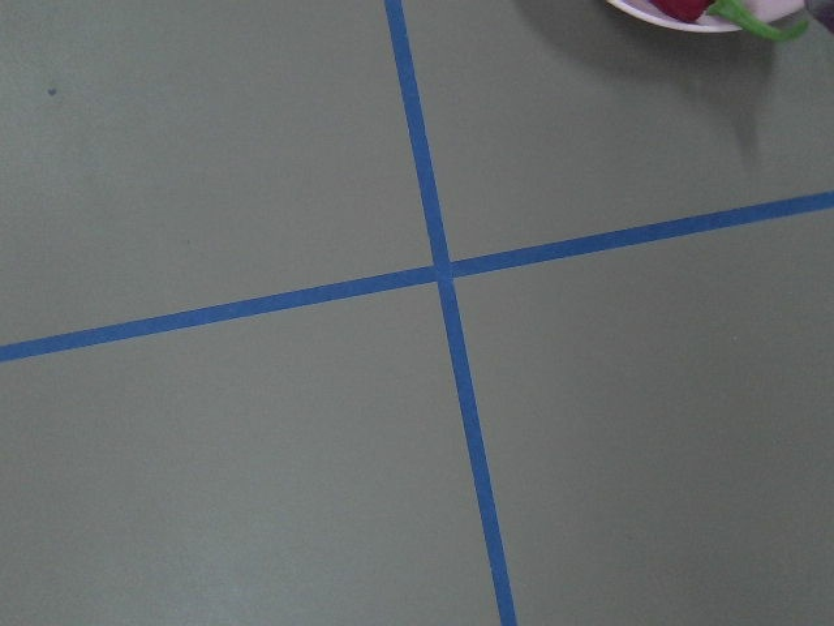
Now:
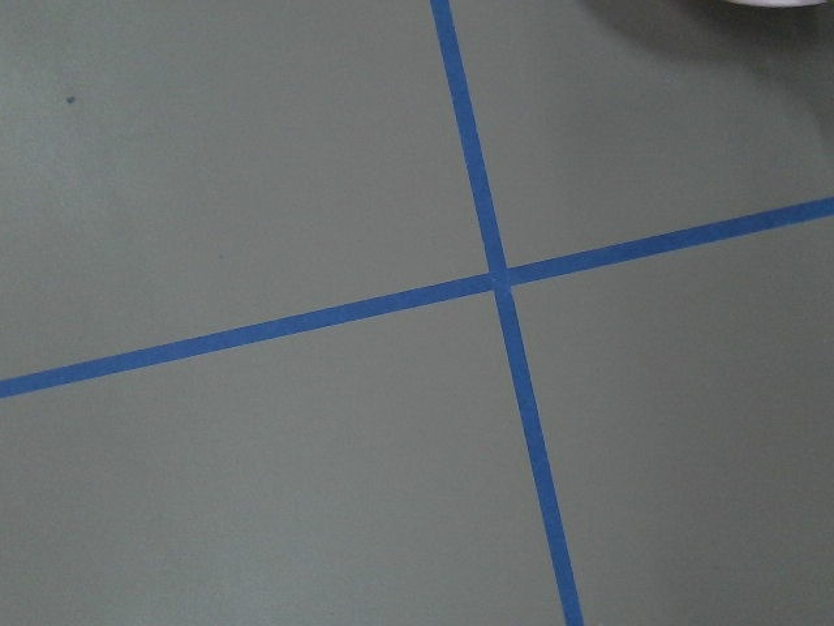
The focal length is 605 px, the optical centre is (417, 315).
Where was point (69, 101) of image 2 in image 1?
[51, 92]
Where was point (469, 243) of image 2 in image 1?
[416, 237]
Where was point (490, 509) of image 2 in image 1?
[428, 479]
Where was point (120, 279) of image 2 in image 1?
[95, 260]
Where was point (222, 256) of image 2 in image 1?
[189, 241]
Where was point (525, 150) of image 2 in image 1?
[470, 154]
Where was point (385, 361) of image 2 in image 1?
[336, 343]
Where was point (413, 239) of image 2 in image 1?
[365, 232]
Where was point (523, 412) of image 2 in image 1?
[460, 393]
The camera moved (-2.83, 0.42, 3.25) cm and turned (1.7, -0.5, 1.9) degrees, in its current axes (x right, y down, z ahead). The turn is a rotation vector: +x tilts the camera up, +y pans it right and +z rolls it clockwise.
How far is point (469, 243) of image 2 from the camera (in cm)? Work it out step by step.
In image 1: (416, 237)
Lens distortion: small
Corrected for the turn = (416, 237) rotated by (-1.7, 0.5, -1.9) degrees = (419, 255)
Shift in x = 419 - 469 = -50 px
Pixels from centre = 419 - 417 = 2 px
Depth = (focal length * move right - pixels from centre * move ahead) / shift = (605 * (-2.83) - 2 * 3.25) / (-50) = (-1712.15 - 6.5) / (-50) = -1718.65 / (-50) = 34.4 cm
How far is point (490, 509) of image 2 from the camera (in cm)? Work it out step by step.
In image 1: (428, 479)
Lens distortion: small
Corrected for the turn = (428, 479) rotated by (-1.7, 0.5, -1.9) degrees = (439, 498)
Shift in x = 439 - 490 = -51 px
Pixels from centre = 439 - 417 = 22 px
Depth = (focal length * move right - pixels from centre * move ahead) / shift = (605 * (-2.83) - 22 * 3.25) / (-51) = (-1712.15 - 71.5) / (-51) = -1783.65 / (-51) = 35.0 cm
